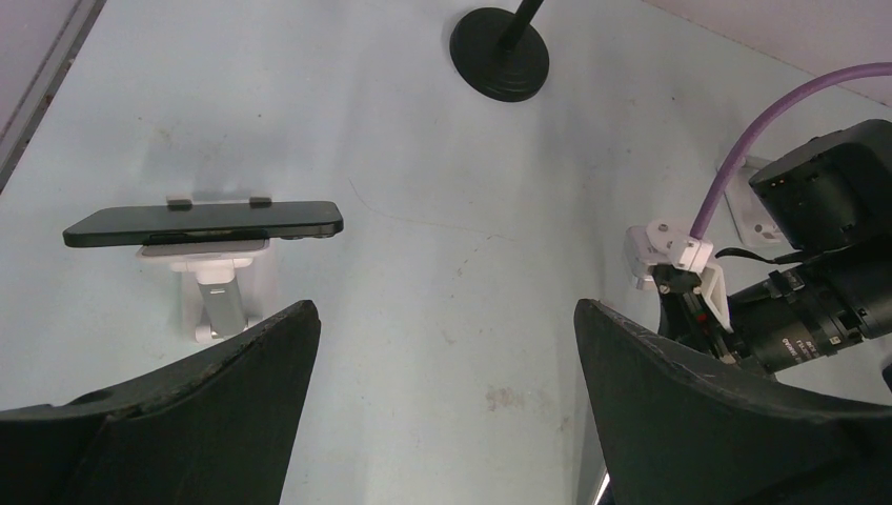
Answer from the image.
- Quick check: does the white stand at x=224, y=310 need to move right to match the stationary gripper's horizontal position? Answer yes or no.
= Yes.
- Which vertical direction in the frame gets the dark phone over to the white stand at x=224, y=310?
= down
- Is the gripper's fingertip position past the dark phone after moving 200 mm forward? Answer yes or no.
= Yes.
